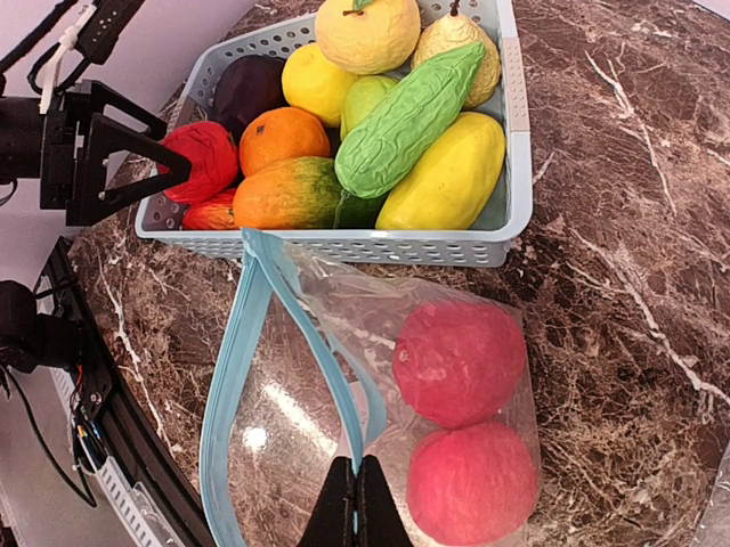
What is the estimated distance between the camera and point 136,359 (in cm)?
36.5

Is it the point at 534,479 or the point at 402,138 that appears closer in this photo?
the point at 534,479

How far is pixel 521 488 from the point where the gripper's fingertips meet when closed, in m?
0.124

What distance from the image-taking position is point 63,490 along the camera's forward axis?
0.368 metres

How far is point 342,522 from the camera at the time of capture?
0.064 meters

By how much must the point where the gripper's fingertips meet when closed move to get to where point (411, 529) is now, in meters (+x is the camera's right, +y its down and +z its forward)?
(0.038, 0.122, 0.132)

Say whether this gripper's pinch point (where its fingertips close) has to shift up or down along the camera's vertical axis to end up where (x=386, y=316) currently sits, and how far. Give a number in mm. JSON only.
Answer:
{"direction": "up", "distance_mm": 23}

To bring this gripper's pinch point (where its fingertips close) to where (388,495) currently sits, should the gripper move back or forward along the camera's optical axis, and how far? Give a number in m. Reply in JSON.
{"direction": "back", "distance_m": 0.021}

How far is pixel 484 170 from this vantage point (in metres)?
0.231

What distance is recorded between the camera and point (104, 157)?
0.192 meters

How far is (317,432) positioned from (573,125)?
311 mm

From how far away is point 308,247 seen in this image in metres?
0.256

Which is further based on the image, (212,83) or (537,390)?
(212,83)

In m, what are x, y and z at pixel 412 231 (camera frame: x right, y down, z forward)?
(0.030, -0.022, 0.201)

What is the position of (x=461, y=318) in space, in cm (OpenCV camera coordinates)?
(5.5, 2.3, 19.6)

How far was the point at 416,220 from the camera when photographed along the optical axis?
0.231 metres

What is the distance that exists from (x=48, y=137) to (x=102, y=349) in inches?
11.72

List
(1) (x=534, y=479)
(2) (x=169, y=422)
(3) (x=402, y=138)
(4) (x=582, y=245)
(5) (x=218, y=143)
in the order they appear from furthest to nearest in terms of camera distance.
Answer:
(2) (x=169, y=422) → (5) (x=218, y=143) → (4) (x=582, y=245) → (3) (x=402, y=138) → (1) (x=534, y=479)

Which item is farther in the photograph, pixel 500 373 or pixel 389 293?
pixel 389 293

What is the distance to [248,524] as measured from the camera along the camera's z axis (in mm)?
272

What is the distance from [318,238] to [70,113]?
0.610 ft

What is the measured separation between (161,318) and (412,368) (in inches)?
11.10

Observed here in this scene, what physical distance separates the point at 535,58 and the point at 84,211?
0.374 meters

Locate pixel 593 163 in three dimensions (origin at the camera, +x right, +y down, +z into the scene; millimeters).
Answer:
(181, -84, 250)

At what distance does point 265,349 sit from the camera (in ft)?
1.017

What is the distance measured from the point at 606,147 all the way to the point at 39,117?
400mm

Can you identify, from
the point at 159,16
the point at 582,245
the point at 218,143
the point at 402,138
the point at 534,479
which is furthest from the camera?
the point at 159,16
